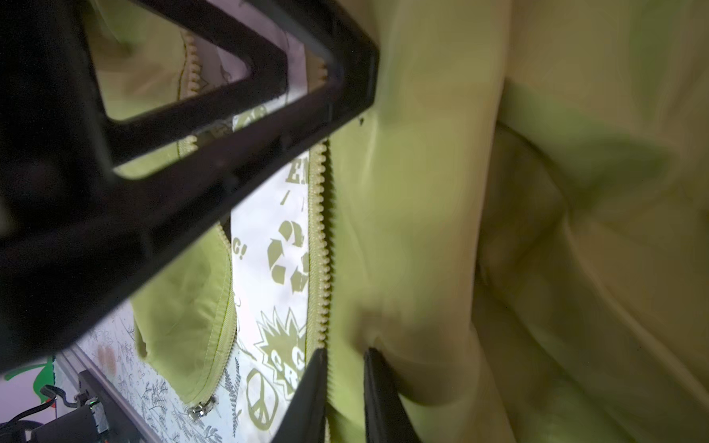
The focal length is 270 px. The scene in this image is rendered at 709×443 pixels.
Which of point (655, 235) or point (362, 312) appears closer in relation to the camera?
point (655, 235)

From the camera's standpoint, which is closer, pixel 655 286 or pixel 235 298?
pixel 655 286

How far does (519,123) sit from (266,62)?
8.2 centimetres

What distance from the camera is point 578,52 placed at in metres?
0.068

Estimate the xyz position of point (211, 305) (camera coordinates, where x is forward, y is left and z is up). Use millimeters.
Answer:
(184, 100, -55)

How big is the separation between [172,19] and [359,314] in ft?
0.332

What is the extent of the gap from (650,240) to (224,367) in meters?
0.244

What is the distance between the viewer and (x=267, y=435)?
0.519ft

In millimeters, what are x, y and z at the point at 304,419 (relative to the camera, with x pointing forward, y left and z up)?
(65, 12, -44)

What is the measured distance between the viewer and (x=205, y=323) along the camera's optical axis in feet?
0.614

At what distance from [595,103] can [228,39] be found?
0.332ft

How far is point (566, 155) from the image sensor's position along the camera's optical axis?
0.073 m

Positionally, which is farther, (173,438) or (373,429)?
(173,438)

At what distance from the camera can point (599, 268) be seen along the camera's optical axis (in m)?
0.074

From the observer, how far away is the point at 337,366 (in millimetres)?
111

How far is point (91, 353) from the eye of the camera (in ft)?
1.316

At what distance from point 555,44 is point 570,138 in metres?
0.023

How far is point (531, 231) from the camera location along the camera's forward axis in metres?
0.084

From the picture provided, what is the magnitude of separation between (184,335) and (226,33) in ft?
0.604

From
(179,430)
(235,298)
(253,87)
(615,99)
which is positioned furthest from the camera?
(179,430)

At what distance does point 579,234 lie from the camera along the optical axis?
0.249 ft

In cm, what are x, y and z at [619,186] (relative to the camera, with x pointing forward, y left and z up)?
(7.0, -6.7, 0.8)

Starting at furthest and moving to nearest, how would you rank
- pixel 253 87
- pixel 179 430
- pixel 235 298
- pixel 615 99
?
pixel 179 430, pixel 235 298, pixel 253 87, pixel 615 99
